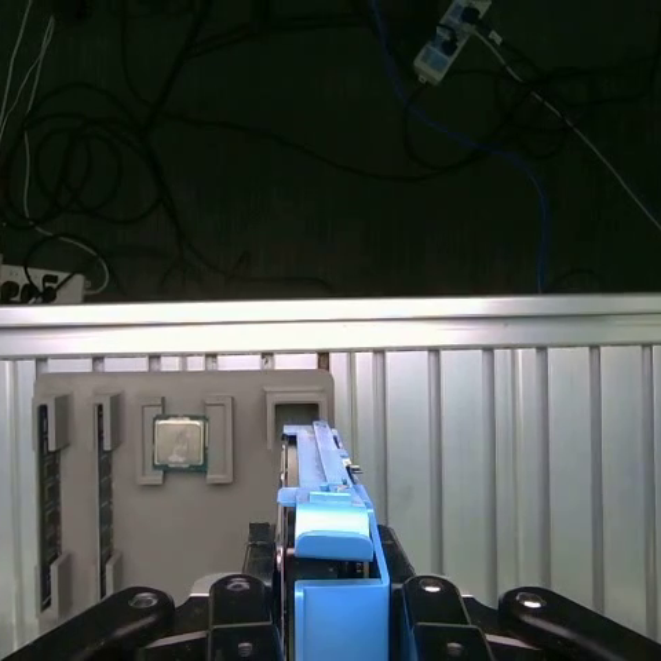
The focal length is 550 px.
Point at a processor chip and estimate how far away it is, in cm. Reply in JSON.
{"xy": [178, 434], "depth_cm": 36.6}
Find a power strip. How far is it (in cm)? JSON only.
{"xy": [4, 282], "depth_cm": 119.1}
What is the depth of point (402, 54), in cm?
123.2
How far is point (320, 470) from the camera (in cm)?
16.9
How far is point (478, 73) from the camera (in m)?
1.240
